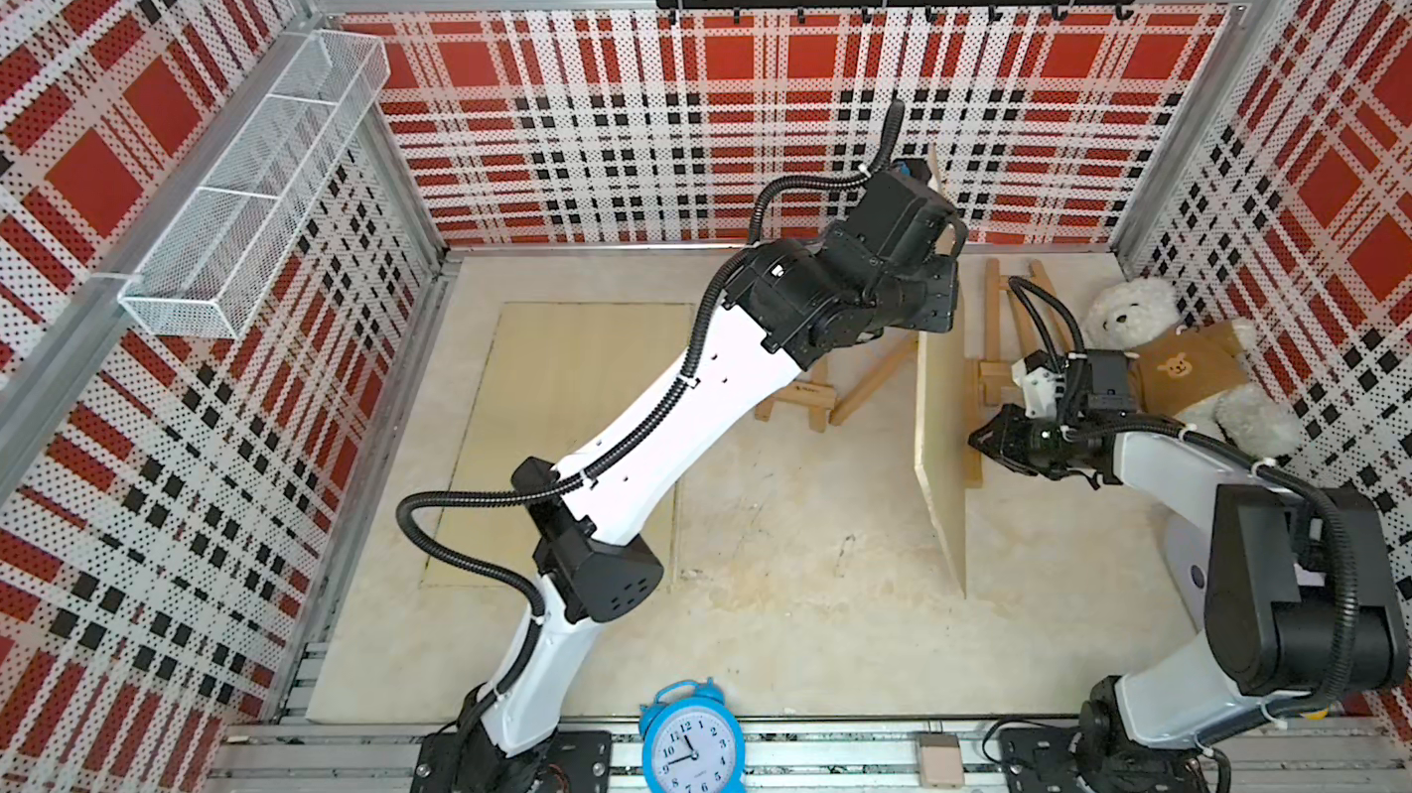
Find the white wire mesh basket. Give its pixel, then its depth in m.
(209, 276), 0.692 m
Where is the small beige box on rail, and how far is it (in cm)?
(938, 760), 74.0 cm
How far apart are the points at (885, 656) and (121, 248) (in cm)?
86.4
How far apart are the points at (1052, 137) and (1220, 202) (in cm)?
25.0
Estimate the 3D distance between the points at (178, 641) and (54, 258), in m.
0.384
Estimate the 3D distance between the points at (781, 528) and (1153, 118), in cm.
81.3
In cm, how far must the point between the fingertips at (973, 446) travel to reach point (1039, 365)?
13.9
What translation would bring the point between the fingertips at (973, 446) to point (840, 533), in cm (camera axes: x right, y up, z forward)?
-17.5, -10.7, -2.3
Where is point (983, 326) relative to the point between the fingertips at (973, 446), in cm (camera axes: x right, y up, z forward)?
7.4, 15.4, 19.0
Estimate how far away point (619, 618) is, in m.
0.546
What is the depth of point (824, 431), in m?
1.010
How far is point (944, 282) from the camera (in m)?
0.616
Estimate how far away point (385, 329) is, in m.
1.136
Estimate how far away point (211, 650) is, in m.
0.758
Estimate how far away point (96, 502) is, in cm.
63.0
